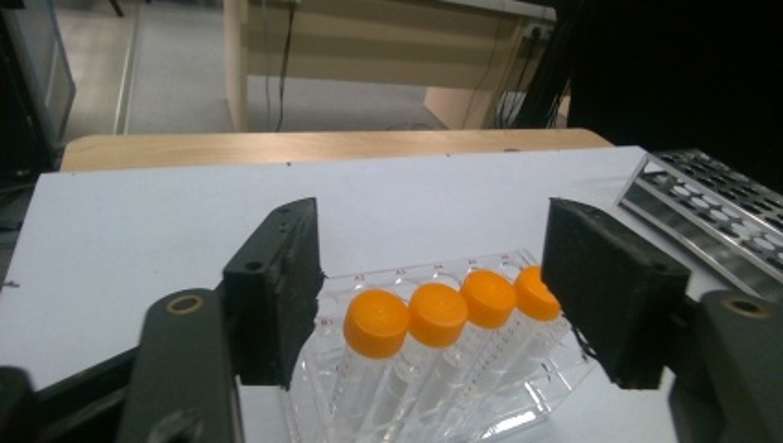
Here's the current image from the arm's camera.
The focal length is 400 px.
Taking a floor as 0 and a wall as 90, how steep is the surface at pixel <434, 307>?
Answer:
7 deg.
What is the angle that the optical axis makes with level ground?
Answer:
37 deg.
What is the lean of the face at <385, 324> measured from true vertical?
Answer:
77 deg.
